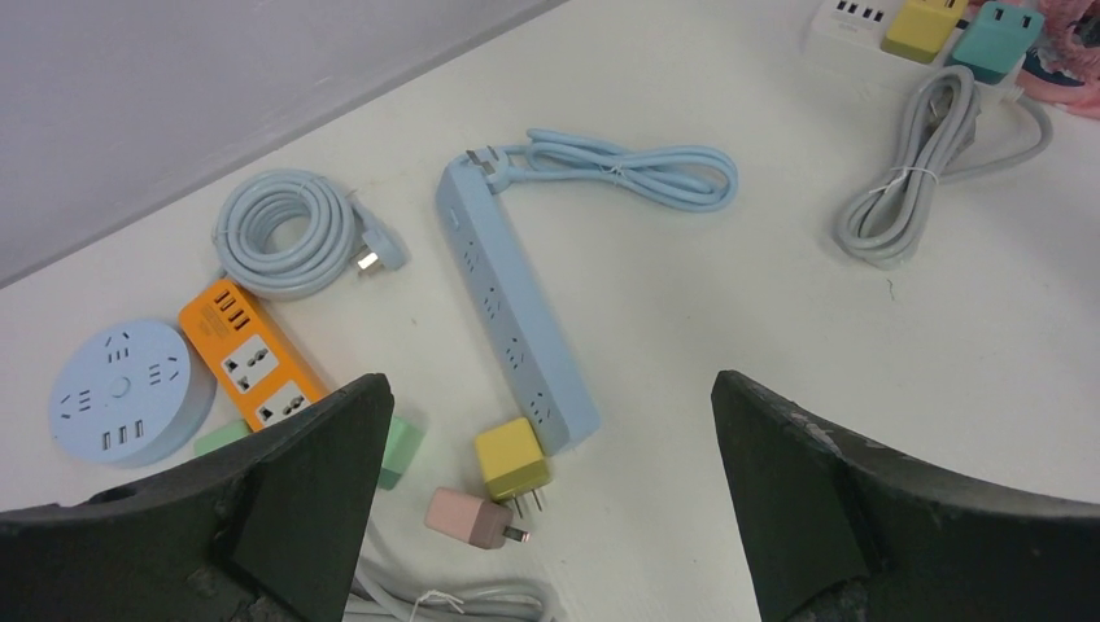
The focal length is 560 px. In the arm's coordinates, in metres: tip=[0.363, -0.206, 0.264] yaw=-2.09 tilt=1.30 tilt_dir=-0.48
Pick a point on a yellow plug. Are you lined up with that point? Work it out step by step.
Yellow plug: pixel (506, 446)
Going straight down, the gripper lands at: (601, 487)
Offset right in the picture ≈ -0.060 m
Offset up in the picture ≈ 0.024 m
Picture right, in the arm's axes = (cos(yaw), sin(yaw)) = (cos(-2.09), sin(-2.09)) = (-0.496, -0.868)
Picture up, in the arm's axes = (-sin(yaw), cos(yaw)) = (0.868, -0.496)
Move = offset right * picture right + offset up * picture up = -0.060 * (-0.496, -0.868) + 0.024 * (0.868, -0.496) = (0.051, 0.040) m
Target = tip + move = (0.363, -0.206) + (0.051, 0.040) = (0.414, -0.166) m
Distance to move = sqrt(0.051^2 + 0.040^2) = 0.065 m
Lined up (within 0.02 m)? 0.065 >= 0.02, so no
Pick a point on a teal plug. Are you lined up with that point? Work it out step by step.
Teal plug: pixel (402, 439)
Going straight down, the gripper lands at: (601, 487)
Offset right in the picture ≈ -0.130 m
Offset up in the picture ≈ 0.030 m
Picture right, in the arm's axes = (cos(yaw), sin(yaw)) = (cos(-2.09), sin(-2.09)) = (-0.496, -0.868)
Picture up, in the arm's axes = (-sin(yaw), cos(yaw)) = (0.868, -0.496)
Move = offset right * picture right + offset up * picture up = -0.130 * (-0.496, -0.868) + 0.030 * (0.868, -0.496) = (0.091, 0.098) m
Target = tip + move = (0.363, -0.206) + (0.091, 0.098) = (0.454, -0.108) m
Distance to move = sqrt(0.091^2 + 0.098^2) = 0.134 m
Lined up (within 0.02 m)? 0.134 >= 0.02, so no
